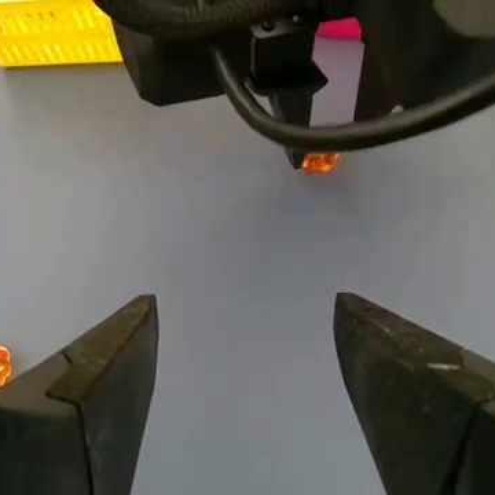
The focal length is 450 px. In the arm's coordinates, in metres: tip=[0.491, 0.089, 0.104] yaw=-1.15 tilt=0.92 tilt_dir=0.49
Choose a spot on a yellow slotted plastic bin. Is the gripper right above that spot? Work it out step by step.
Yellow slotted plastic bin: at (29, 32)
Going straight down, the gripper lands at: (246, 413)
Error right in the image ≈ -0.121 m
Error up in the image ≈ 0.213 m
Image right, in the arm's axes = (cos(yaw), sin(yaw)) = (cos(-1.15), sin(-1.15)) = (0.408, -0.913)
Image up, in the arm's axes = (-sin(yaw), cos(yaw)) = (0.913, 0.408)
Move = error right × image right + error up × image up = -0.121 × (0.408, -0.913) + 0.213 × (0.913, 0.408) = (0.145, 0.197) m
Target = tip + move = (0.491, 0.089) + (0.145, 0.197) = (0.636, 0.286) m
Distance to move = √(0.145² + 0.197²) = 0.245 m
Lined up (within 0.02 m)? 0.245 ≥ 0.02, so no
